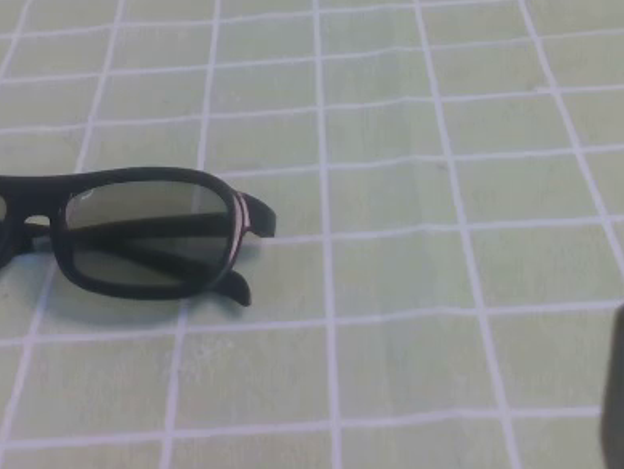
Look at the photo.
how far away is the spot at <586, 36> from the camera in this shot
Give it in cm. 42.3 cm
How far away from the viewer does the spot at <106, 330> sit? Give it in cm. 31.9 cm
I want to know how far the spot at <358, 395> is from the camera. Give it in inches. 11.4 in
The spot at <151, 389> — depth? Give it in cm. 29.9 cm
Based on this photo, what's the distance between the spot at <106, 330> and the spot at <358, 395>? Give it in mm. 87 mm
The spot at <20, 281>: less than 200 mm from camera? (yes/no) no
